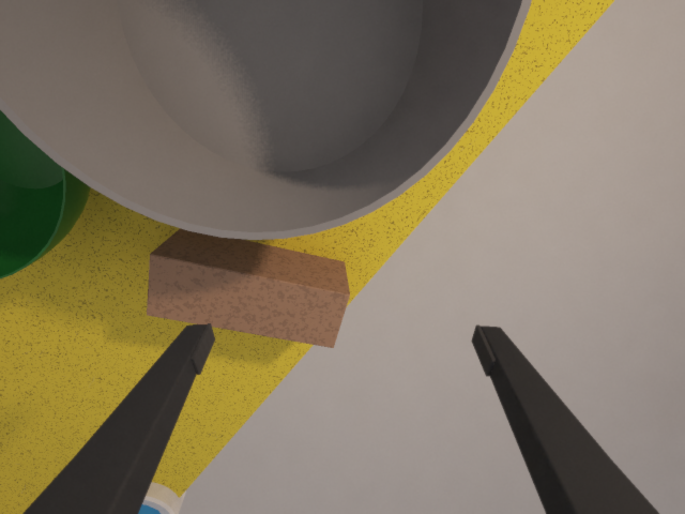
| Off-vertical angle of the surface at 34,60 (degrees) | 3 |
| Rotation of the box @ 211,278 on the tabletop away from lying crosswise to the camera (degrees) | 15 |
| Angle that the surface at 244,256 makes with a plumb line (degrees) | 0 |
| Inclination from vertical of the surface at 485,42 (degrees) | 2 |
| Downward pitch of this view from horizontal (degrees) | 67 |
